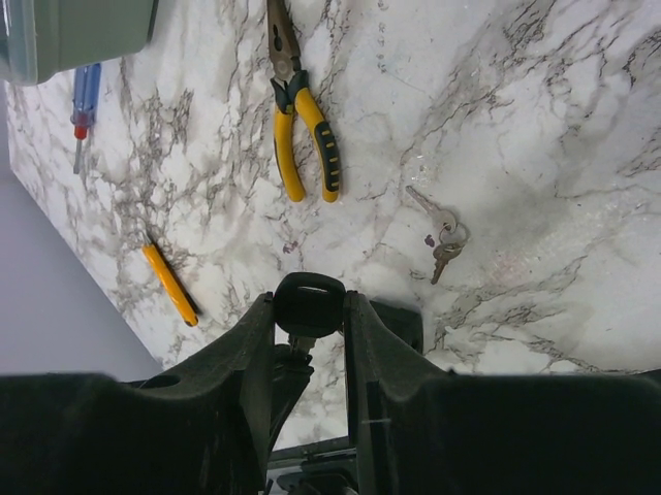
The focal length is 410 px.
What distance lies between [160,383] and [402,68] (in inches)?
9.32

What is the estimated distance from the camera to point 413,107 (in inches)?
10.14

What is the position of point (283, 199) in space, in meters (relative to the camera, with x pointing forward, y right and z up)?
(0.364, -0.045, 0.046)

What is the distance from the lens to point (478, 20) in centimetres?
21.5

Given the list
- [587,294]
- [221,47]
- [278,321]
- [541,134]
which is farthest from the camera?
[221,47]

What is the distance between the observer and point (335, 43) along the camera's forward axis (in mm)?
269

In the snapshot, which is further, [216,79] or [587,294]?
[216,79]

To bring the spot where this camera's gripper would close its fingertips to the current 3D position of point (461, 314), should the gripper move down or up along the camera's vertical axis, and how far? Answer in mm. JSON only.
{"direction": "down", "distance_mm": 29}

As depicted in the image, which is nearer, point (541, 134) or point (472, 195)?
point (541, 134)

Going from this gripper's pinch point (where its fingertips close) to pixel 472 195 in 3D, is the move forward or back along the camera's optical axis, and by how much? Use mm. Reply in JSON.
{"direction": "forward", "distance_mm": 111}

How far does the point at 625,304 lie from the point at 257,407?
0.238m

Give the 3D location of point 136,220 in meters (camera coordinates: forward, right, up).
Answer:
(0.553, -0.270, 0.042)

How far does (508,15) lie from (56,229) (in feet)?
2.963

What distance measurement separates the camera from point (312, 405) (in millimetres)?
494

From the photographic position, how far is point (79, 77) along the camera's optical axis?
0.449m

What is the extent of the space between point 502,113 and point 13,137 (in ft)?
2.659

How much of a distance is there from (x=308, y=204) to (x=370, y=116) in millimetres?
101

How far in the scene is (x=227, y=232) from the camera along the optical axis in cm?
43.8

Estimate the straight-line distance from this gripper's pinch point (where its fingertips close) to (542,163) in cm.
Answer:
16.2

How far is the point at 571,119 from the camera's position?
0.210 m

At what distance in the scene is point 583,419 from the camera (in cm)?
3.3

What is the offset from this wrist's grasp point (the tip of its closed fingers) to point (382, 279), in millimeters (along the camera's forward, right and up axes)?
(188, 46, -5)

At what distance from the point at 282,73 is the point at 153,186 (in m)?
0.273

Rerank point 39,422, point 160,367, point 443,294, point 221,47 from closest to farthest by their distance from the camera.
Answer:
point 39,422
point 443,294
point 221,47
point 160,367

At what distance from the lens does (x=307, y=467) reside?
1.904 ft

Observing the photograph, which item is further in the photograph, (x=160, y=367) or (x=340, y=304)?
(x=160, y=367)

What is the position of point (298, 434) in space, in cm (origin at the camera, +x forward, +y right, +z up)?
(54.9, -4.7, -25.1)
